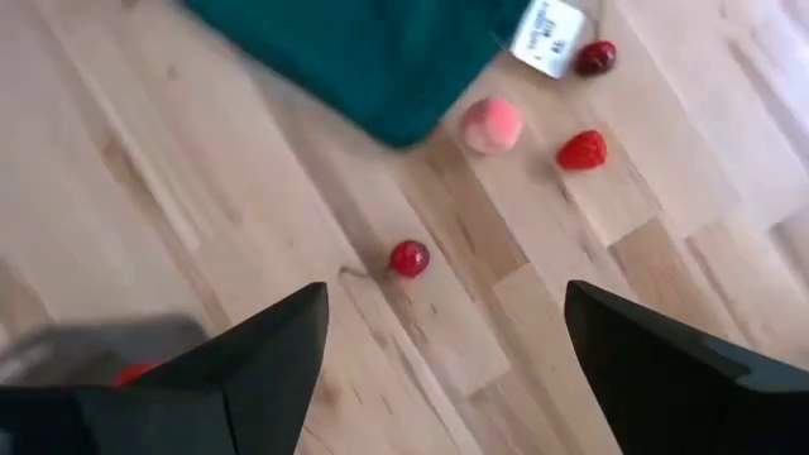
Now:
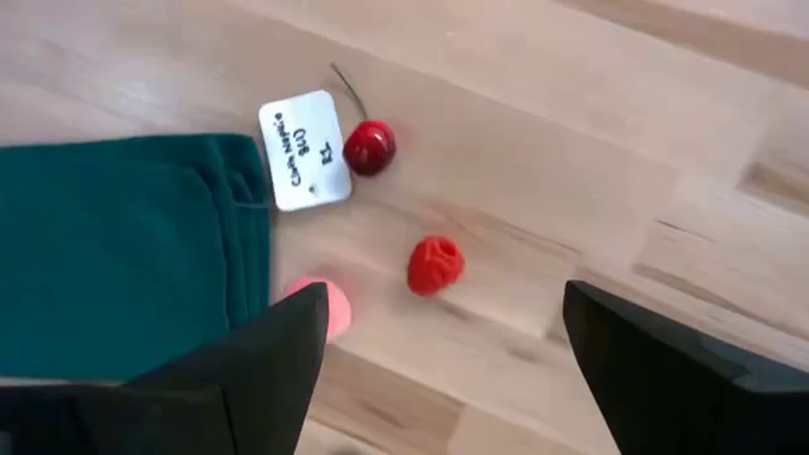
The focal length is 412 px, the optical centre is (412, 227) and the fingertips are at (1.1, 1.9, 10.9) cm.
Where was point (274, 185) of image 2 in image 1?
[515, 39]
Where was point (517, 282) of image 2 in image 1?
[614, 202]
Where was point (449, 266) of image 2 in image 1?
[594, 157]
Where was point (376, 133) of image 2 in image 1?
[609, 52]
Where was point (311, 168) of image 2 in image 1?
[544, 47]
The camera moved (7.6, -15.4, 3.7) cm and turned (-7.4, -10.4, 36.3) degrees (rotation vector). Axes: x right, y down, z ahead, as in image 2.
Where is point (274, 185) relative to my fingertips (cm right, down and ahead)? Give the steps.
In image 1: (515, 39)
Lens distortion: small
With the camera's turn undone = (515, 39) rotated by (7.4, 10.4, -36.3) degrees = (437, -88)
Disparity in y = -88 − 185 = -273 px
Pixels from centre = -88 − 227 = -315 px
Depth = (focal length × move down − pixels from centre × move ahead) ÷ disparity = (412 × (-15.4) − (-315) × 3.7) ÷ (-273) = (-6344.8 − (-1165.5)) ÷ (-273) = -5179.3 ÷ (-273) = 19.0 cm
Right of the camera = (x − centre x) × depth ÷ focal length = (274 − 412) × 19.0 ÷ 412 = -6.4 cm
Down from the camera = (y − centre y) × depth ÷ focal length = (185 − 227) × 19.0 ÷ 412 = -1.9 cm
Offset = (right, down, depth) − fingertips = (-6.4, -1.9, 19.0) − (1.1, 1.9, 10.9) = (-7.5, -3.8, 8.1) cm
Would the fingertips close on that exact spot? no
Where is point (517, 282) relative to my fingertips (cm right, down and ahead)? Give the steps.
In image 1: (614, 202)
Lens distortion: small
With the camera's turn undone = (614, 202) rotated by (7.4, 10.4, -36.3) degrees = (639, -12)
Disparity in y = -12 − 282 = -294 px
Pixels from centre = -12 − 227 = -239 px
Depth = (focal length × move down − pixels from centre × move ahead) ÷ disparity = (412 × (-15.4) − (-239) × 3.7) ÷ (-294) = (-6344.8 − (-884.3)) ÷ (-294) = -5460.5 ÷ (-294) = 18.6 cm
Right of the camera = (x − centre x) × depth ÷ focal length = (517 − 412) × 18.6 ÷ 412 = 4.7 cm
Down from the camera = (y − centre y) × depth ÷ focal length = (282 − 227) × 18.6 ÷ 412 = 2.5 cm
Offset = (right, down, depth) − fingertips = (4.7, 2.5, 18.6) − (1.1, 1.9, 10.9) = (3.6, 0.6, 7.7) cm
Would the fingertips close on that exact spot? no
